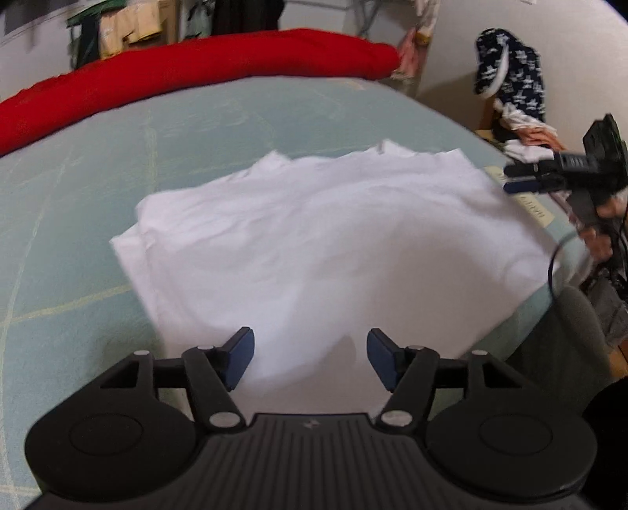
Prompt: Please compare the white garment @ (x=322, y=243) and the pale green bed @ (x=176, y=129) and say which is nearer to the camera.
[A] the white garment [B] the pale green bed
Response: A

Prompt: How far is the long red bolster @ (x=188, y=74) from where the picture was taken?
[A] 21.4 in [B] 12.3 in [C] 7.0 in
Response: A

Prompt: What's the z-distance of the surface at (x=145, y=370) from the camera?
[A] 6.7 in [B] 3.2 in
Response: B

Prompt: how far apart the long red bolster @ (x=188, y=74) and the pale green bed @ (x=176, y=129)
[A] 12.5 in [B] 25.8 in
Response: A

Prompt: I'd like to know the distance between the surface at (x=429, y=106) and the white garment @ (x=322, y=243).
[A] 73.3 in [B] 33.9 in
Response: A

